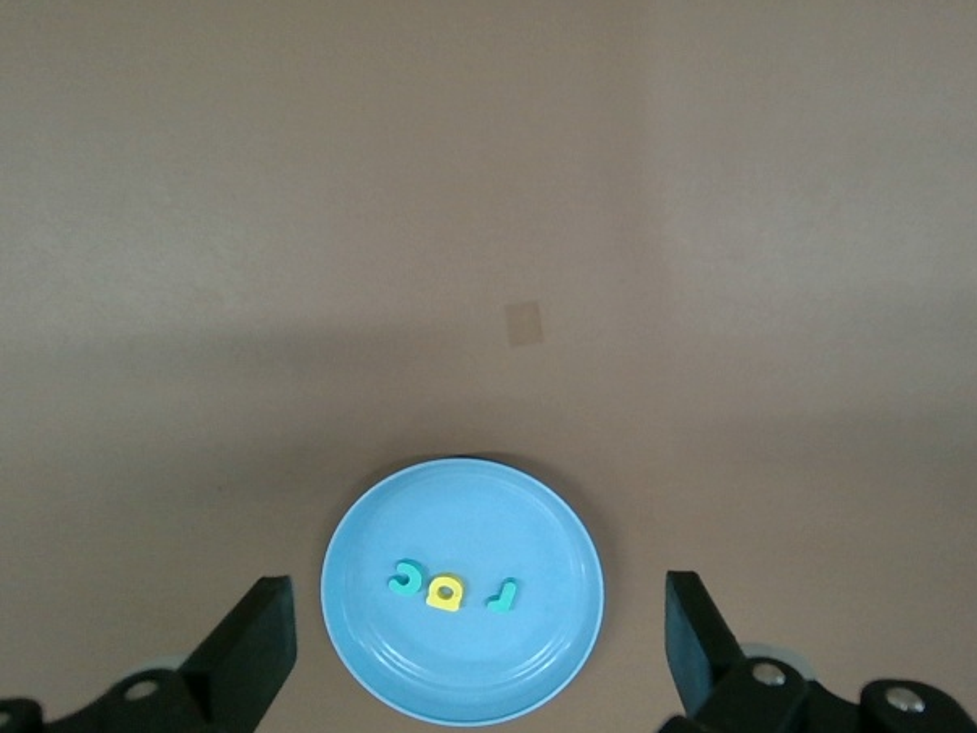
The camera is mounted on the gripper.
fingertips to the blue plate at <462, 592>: 3.4 centimetres left, 13.7 centimetres down, 27.7 centimetres forward
